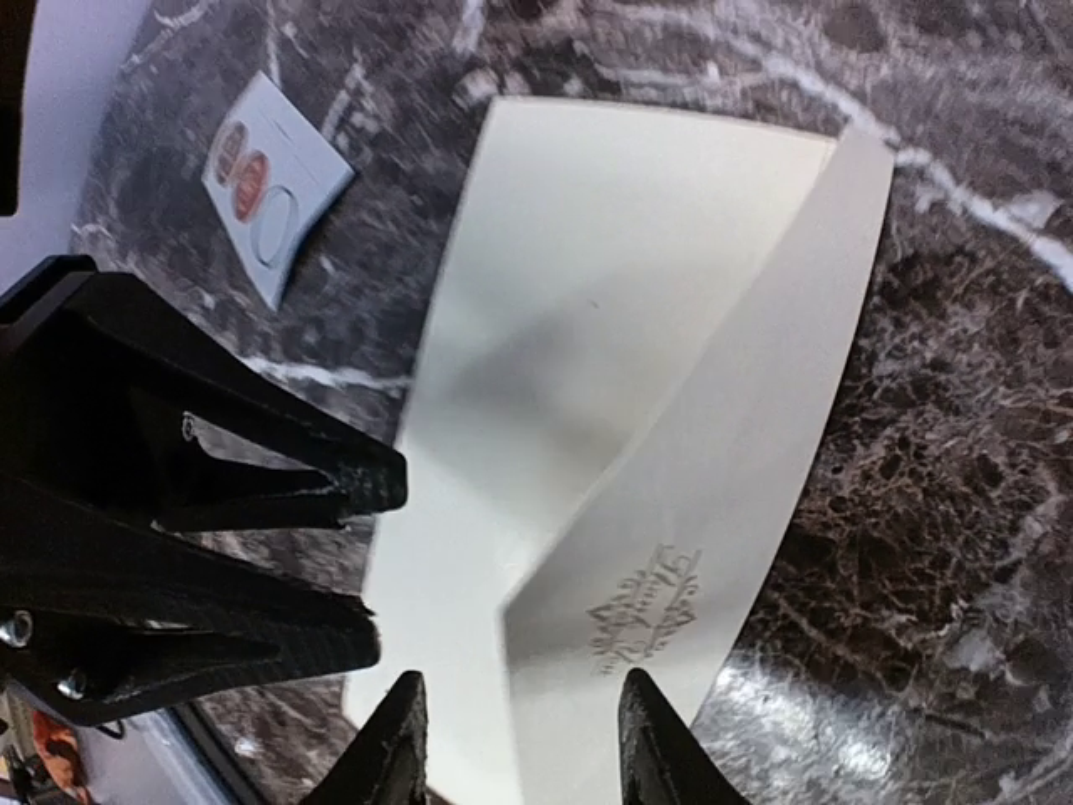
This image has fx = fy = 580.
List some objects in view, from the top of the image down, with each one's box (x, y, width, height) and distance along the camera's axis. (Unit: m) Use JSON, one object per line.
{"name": "white folded paper", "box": [203, 72, 151, 238], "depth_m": 0.216}
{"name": "white folded paper", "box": [344, 99, 548, 706], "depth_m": 0.132}

